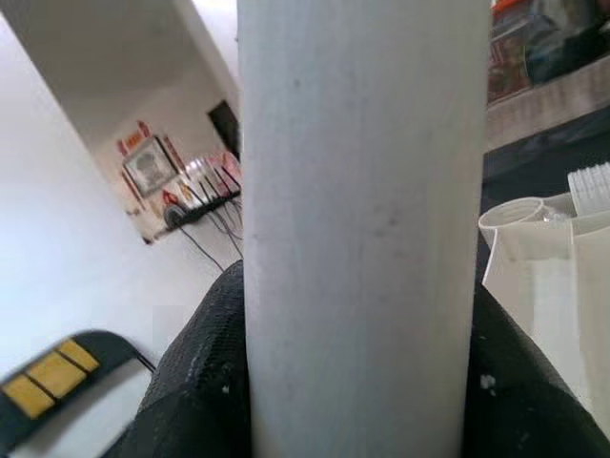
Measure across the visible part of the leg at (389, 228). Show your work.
Physical size: about 3.6 cm
Edge pixels: (244, 228), (476, 228)
Apparent size = 476 - 244 = 232 px
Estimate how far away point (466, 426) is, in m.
0.061
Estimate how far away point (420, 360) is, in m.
0.055
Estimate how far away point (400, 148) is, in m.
0.053
